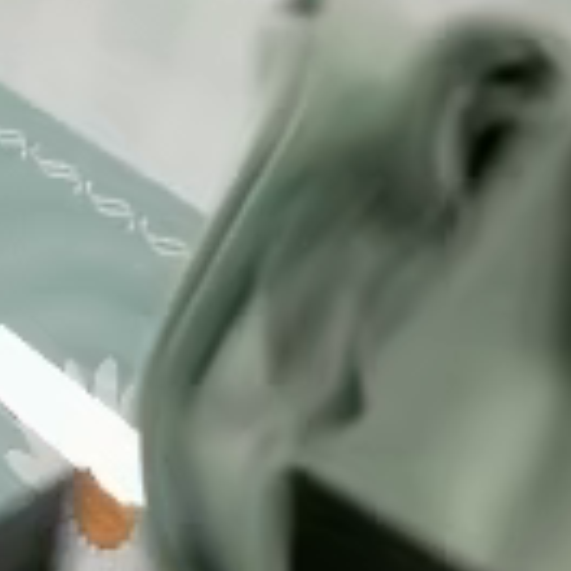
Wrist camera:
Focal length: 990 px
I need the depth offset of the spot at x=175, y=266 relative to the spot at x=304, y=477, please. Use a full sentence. The offset in depth of the spot at x=175, y=266 relative to the spot at x=304, y=477 is 19.9 cm.
